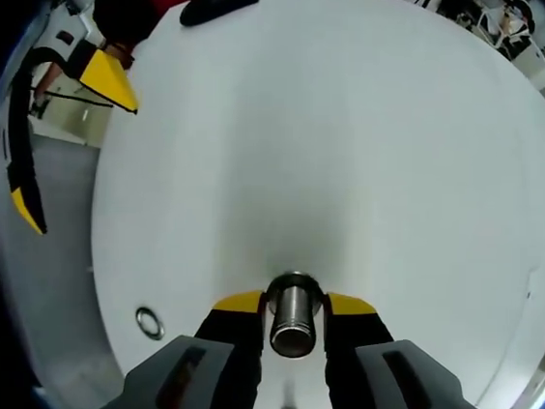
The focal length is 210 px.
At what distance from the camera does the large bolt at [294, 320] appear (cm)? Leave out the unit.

7.6

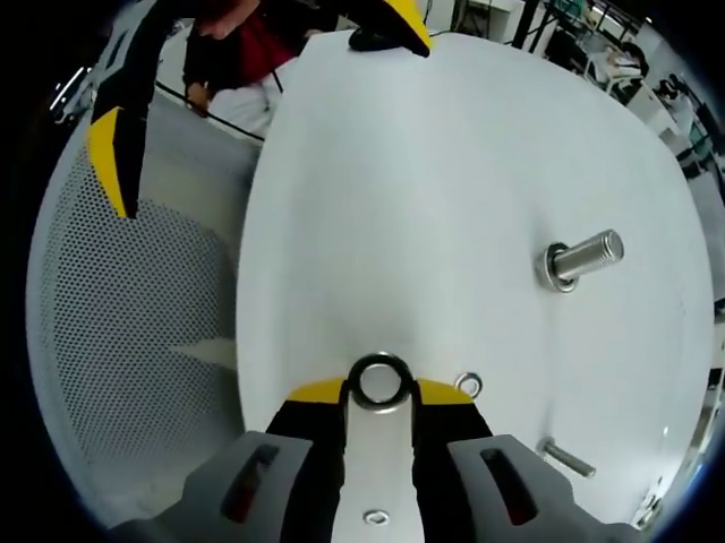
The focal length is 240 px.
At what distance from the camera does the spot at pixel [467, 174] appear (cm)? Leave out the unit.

15.8

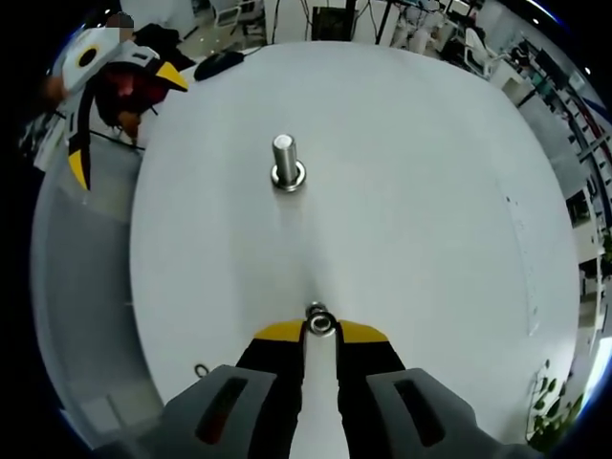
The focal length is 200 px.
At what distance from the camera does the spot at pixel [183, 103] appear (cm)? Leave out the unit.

25.2

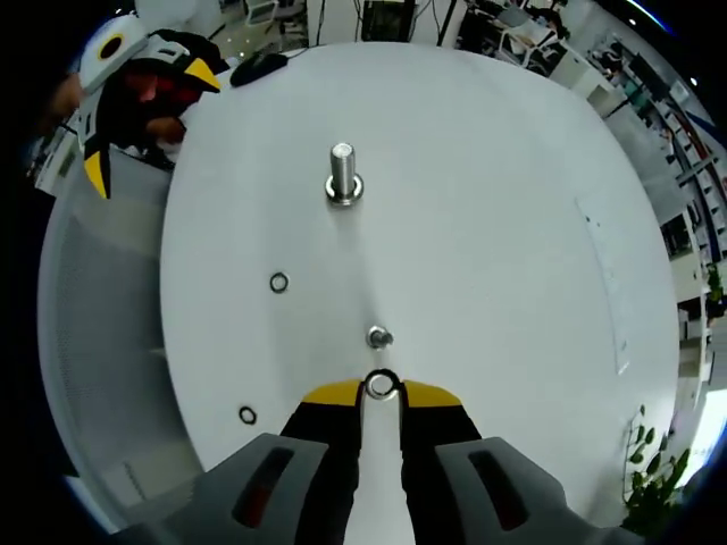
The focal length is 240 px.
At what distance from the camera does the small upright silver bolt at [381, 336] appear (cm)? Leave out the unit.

19.7

